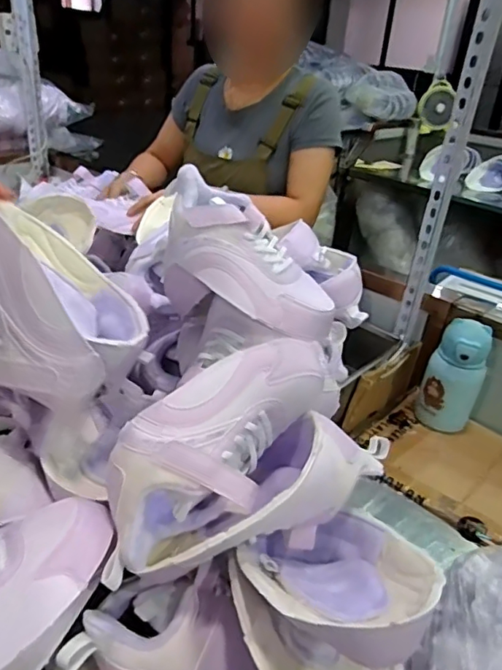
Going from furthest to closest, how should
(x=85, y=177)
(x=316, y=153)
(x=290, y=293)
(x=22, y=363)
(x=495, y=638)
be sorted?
(x=85, y=177) → (x=316, y=153) → (x=290, y=293) → (x=22, y=363) → (x=495, y=638)

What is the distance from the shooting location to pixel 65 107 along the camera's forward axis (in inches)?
63.64

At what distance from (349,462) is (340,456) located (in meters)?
0.013

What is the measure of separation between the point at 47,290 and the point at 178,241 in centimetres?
16.7

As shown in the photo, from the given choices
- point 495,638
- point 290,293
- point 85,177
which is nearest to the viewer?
point 495,638

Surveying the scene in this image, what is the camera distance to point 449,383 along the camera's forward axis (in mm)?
788

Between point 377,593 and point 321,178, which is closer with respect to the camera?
point 377,593

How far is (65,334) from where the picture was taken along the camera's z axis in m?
0.480

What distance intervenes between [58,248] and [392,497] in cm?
53.1

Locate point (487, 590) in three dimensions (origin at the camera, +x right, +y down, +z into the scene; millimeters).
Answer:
(196, 212, 440)

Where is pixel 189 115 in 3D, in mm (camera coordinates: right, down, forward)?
(-140, -497, 1201)

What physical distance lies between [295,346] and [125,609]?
28.0 centimetres

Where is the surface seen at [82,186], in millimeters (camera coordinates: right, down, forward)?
(-404, -357, 1274)

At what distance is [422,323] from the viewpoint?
0.897m

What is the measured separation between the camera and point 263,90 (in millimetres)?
1108

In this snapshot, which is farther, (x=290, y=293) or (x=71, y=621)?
(x=290, y=293)

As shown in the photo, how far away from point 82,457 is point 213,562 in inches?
7.95

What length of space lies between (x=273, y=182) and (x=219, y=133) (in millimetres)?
160

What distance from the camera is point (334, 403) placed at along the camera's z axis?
601mm

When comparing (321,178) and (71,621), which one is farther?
(321,178)

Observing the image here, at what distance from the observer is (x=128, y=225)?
1.023m

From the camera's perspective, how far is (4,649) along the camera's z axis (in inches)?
14.94

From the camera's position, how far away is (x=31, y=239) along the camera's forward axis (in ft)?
1.879
